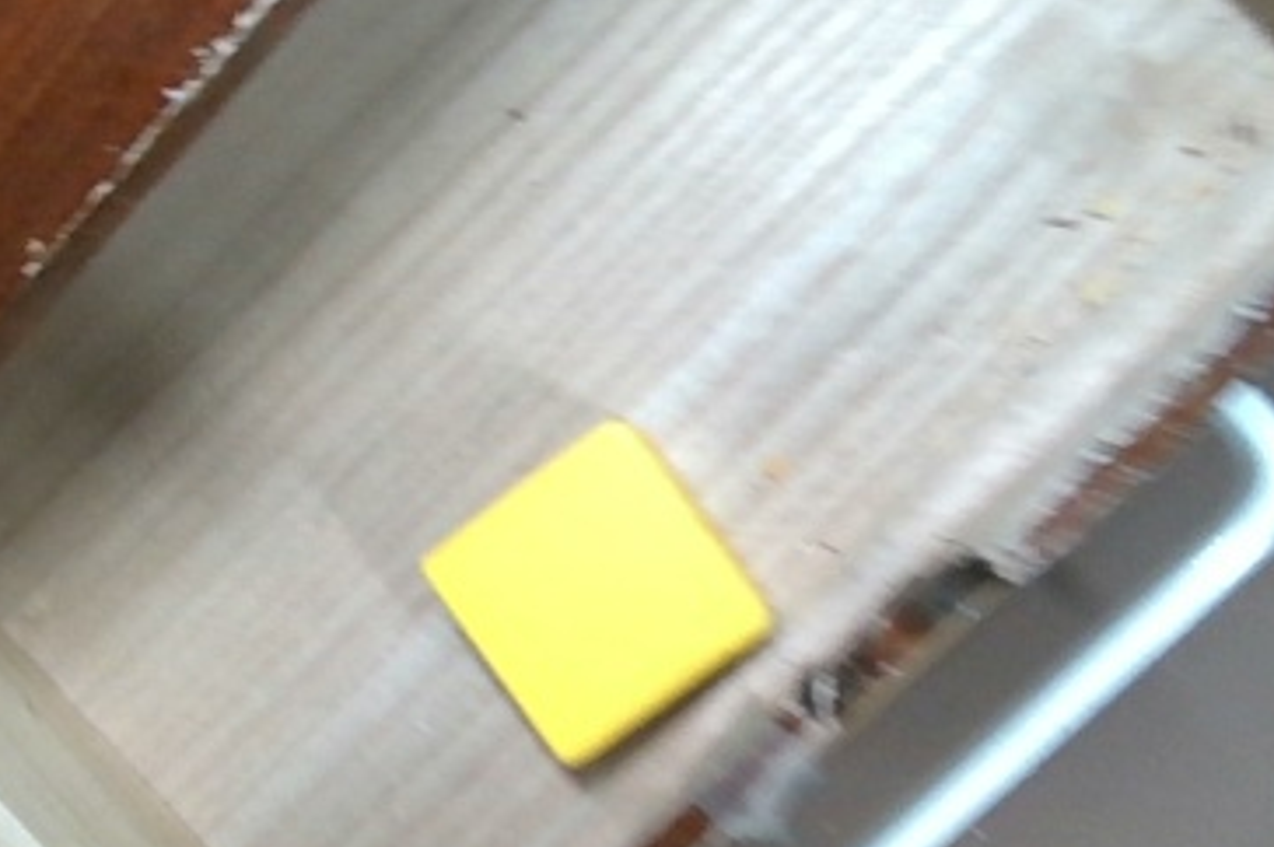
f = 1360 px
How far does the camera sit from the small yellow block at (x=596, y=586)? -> 0.255 metres
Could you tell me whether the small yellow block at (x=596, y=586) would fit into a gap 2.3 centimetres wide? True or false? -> false
